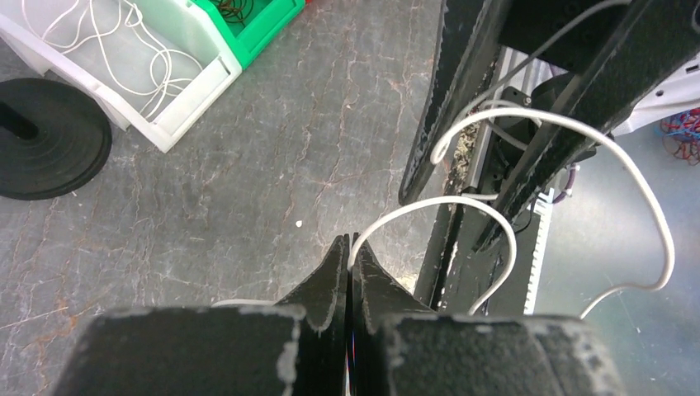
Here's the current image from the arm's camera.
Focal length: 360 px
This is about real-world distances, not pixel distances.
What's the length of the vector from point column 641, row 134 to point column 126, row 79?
They're about 746 mm apart.
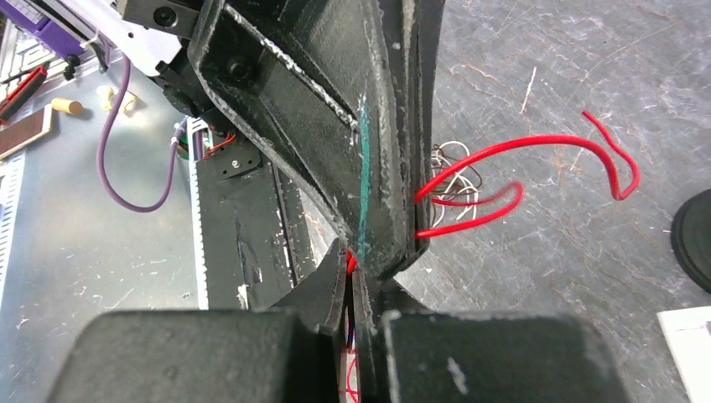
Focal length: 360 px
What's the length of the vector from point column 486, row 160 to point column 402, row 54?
They're about 369 mm apart.
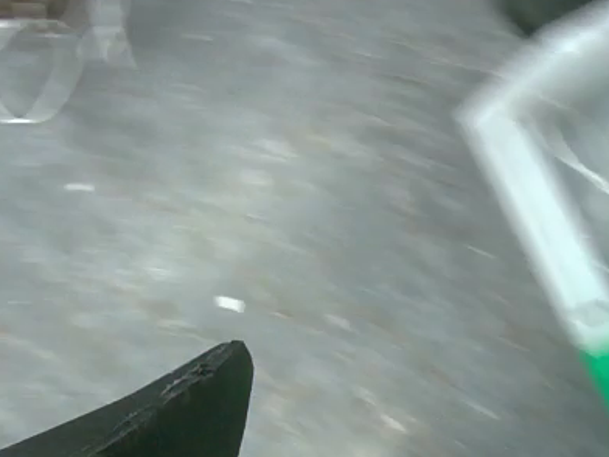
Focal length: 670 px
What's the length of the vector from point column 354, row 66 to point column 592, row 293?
They're about 162 mm apart.
